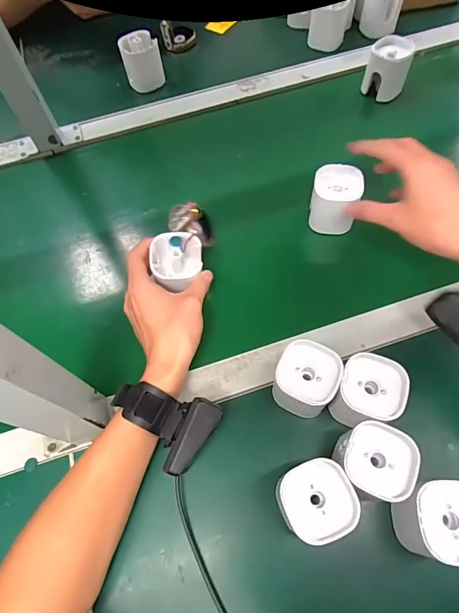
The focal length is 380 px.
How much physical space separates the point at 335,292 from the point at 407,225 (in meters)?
0.208

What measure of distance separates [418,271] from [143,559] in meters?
0.452

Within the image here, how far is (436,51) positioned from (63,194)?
0.670 m

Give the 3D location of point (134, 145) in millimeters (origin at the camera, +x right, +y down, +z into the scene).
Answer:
(-153, -261, 614)

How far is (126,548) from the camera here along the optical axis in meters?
0.337

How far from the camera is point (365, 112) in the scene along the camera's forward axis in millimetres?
618

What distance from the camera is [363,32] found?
2.198 ft

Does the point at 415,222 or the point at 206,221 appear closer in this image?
the point at 415,222

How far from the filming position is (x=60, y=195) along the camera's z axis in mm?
576

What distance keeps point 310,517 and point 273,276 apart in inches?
12.45

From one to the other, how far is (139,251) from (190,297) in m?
0.077

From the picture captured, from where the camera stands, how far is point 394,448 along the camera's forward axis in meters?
0.312

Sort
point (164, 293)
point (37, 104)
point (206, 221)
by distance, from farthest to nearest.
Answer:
point (37, 104)
point (206, 221)
point (164, 293)

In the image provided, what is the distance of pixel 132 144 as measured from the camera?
613 mm

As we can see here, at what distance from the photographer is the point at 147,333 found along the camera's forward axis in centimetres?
35.6

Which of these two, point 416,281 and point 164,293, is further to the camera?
point 416,281

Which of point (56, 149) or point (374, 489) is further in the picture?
point (56, 149)

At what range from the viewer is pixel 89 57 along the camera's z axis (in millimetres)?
693

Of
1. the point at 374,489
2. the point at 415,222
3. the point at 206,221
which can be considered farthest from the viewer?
the point at 206,221

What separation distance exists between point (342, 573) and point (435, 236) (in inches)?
12.03

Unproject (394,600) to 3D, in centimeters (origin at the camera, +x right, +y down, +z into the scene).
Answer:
(14.1, 25.0, 32.3)

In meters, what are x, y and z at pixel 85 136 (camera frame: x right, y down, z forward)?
(-0.224, -0.265, 0.591)

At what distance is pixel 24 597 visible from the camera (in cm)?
26.3
